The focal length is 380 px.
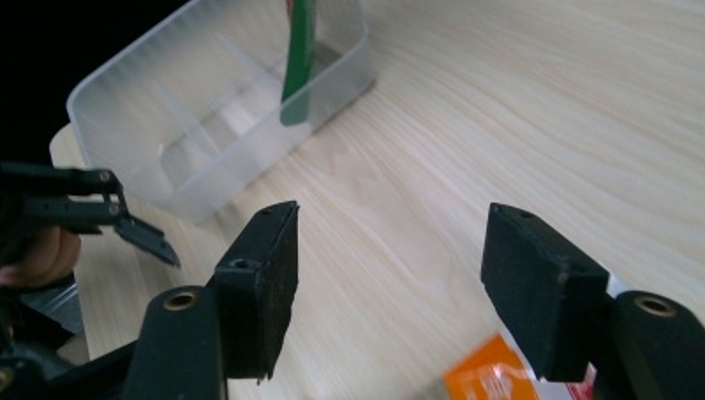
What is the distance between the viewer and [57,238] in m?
0.25

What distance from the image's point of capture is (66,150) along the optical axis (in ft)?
1.52

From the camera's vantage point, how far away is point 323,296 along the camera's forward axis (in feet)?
0.85

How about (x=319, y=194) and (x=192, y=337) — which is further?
(x=319, y=194)

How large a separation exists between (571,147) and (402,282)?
0.15 metres

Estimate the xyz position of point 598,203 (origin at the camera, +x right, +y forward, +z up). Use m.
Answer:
(0.150, 0.232, -0.002)

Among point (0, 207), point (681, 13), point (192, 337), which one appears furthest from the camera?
point (681, 13)

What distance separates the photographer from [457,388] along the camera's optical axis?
17.7 cm

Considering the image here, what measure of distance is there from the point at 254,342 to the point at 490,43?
33.8cm

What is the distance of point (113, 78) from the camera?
13.30 inches

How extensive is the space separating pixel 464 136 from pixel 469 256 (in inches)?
3.83

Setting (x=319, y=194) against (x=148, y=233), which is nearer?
(x=148, y=233)

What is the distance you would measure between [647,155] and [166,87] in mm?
394

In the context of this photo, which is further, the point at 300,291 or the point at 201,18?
the point at 201,18

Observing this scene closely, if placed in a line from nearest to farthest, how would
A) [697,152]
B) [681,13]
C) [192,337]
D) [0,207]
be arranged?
1. [192,337]
2. [0,207]
3. [697,152]
4. [681,13]

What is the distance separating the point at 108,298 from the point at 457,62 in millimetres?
361

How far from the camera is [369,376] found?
0.22 m

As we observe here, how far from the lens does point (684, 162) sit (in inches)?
8.95

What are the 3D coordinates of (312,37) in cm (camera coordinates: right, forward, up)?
(-3.1, 29.6, 12.5)

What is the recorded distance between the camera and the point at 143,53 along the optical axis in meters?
0.34

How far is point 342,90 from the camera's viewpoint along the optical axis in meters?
0.33

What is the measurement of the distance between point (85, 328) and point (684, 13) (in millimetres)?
527

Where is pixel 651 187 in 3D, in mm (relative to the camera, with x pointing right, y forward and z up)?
(178, 226, 7)
